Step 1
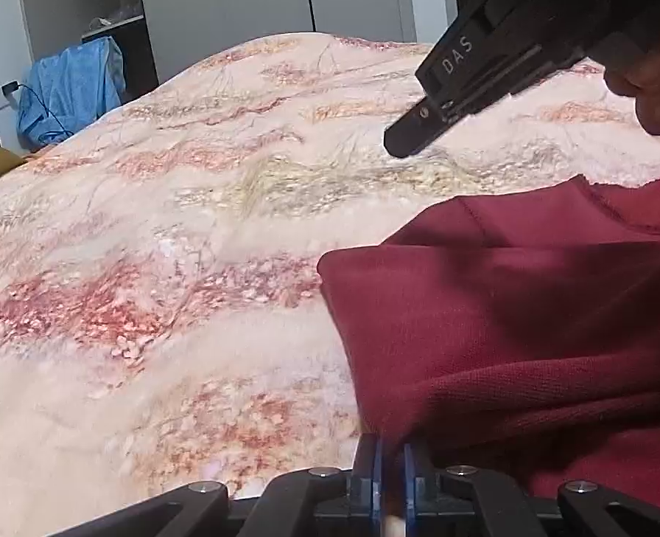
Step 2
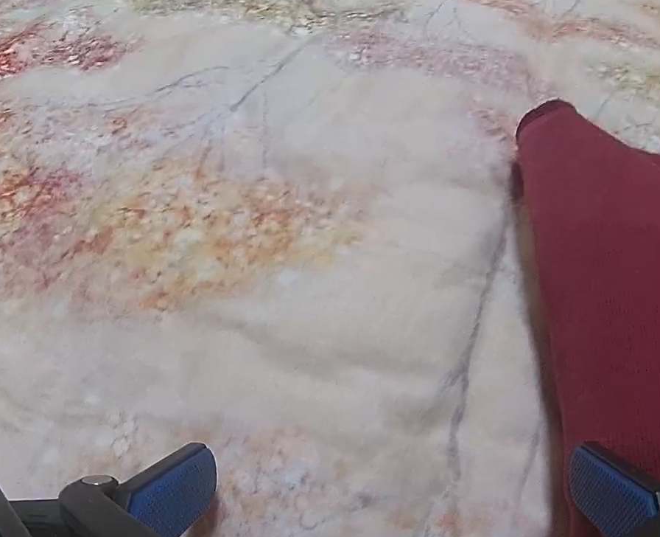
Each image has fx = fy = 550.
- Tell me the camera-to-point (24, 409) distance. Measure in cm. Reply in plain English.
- About 17.2 cm from the camera.
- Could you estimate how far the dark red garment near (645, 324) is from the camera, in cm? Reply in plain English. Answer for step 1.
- That's 18.2 cm.
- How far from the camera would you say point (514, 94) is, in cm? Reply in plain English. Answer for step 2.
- Roughly 37.7 cm from the viewpoint.
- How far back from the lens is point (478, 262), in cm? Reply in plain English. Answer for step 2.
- I'd estimate 25.1 cm.
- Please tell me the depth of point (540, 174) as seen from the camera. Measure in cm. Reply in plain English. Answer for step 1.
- Its depth is about 39.9 cm.
